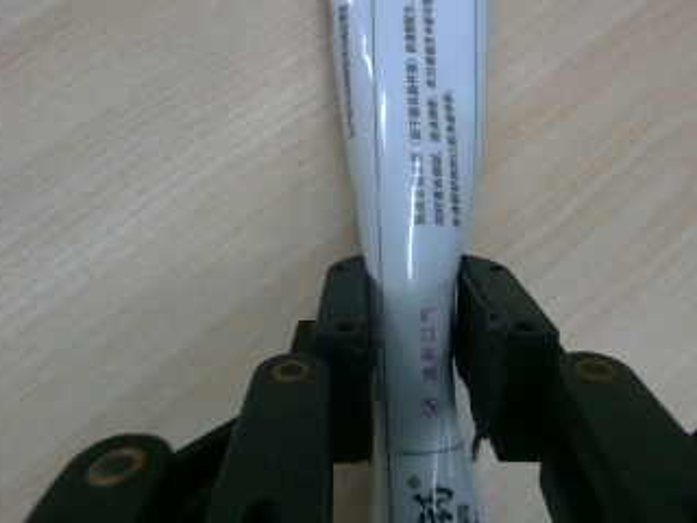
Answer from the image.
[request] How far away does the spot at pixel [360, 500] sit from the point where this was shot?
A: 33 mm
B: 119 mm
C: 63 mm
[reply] B
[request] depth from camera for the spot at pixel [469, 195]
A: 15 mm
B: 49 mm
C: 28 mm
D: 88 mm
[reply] D
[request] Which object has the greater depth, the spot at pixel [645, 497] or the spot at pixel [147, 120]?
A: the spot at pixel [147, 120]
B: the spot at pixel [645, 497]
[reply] A
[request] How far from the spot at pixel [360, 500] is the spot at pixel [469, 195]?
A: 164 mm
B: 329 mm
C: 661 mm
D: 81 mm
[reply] D
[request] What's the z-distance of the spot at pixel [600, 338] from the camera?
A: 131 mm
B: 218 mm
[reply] A
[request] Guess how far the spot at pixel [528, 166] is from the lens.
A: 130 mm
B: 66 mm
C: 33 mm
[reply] A
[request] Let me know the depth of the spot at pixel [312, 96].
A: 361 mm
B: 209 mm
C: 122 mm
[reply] C
